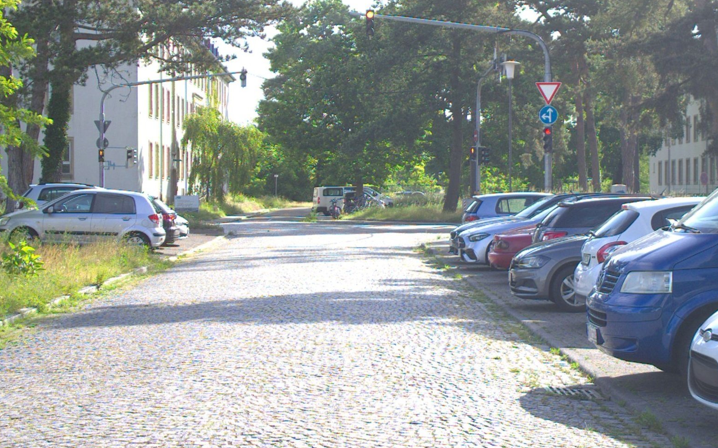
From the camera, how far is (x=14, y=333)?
17302 millimetres

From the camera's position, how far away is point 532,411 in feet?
37.9

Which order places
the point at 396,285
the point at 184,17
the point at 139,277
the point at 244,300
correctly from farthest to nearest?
the point at 184,17
the point at 139,277
the point at 396,285
the point at 244,300

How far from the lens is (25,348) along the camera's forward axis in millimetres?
15558

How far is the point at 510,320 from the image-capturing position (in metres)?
19.6

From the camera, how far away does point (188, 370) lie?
13.2 meters

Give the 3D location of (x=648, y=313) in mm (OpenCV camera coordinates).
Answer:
(2231, 683, 12203)

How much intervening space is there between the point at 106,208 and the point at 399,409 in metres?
24.8

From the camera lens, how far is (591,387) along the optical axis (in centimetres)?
1319

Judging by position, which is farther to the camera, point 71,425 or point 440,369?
point 440,369

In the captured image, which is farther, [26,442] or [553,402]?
[553,402]

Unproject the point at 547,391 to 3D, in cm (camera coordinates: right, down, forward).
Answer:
(151, 134, 1273)

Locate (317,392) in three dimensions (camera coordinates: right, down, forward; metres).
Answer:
(-0.31, 1.27, 12.06)

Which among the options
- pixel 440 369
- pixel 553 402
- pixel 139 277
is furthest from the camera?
pixel 139 277

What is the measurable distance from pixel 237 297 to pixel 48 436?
1221 cm

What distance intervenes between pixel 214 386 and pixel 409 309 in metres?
7.93

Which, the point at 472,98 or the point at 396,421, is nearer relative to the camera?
the point at 396,421

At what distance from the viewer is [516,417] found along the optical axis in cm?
1115

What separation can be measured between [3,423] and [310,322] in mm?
7698

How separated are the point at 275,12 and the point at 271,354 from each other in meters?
41.5

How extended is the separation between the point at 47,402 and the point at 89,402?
0.38 m

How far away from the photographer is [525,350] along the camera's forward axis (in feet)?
51.8

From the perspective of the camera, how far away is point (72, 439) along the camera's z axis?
31.8 feet
